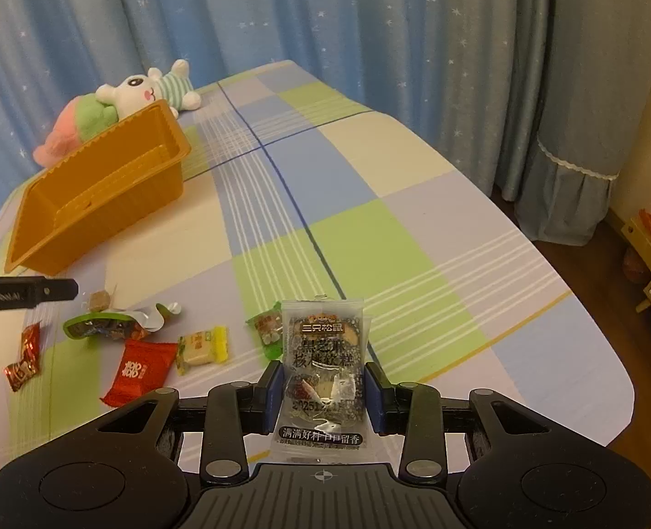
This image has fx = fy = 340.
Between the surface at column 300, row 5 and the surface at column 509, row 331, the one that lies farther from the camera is the surface at column 300, row 5.
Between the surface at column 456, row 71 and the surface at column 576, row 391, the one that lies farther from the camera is the surface at column 456, row 71.
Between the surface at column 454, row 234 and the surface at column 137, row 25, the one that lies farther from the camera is the surface at column 137, row 25.
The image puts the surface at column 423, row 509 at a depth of four centimetres.
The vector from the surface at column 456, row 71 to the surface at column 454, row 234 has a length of one hundred five centimetres.
